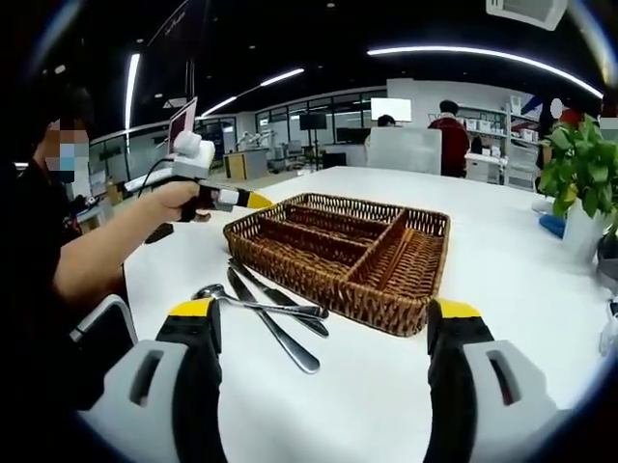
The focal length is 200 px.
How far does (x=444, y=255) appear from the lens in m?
0.223

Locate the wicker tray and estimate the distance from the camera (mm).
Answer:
[386,307], 178 mm

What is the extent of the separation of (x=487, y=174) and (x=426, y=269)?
301.7cm

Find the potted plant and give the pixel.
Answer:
[577, 164]

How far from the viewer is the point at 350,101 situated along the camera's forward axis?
486.5 cm

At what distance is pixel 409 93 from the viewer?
3.839 metres

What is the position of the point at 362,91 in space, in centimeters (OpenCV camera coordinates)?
(115.7, -335.8, 464.7)

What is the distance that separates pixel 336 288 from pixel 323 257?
0.114 m

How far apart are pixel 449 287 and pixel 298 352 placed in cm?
21.8

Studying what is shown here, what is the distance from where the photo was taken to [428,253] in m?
0.309

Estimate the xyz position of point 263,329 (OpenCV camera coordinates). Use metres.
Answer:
(-0.064, 0.128, 0.201)

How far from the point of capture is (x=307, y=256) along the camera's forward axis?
33.6 centimetres

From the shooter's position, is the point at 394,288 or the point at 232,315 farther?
the point at 394,288

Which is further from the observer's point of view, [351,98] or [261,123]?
[261,123]

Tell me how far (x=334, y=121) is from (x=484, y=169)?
4034 millimetres

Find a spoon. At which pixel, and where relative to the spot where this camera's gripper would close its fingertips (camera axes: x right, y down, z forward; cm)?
(210,290), offset (-16.5, 5.1, 12.1)

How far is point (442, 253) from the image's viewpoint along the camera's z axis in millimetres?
229

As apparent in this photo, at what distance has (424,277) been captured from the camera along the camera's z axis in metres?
0.256

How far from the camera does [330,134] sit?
5256 millimetres

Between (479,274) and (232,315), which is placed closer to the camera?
(232,315)
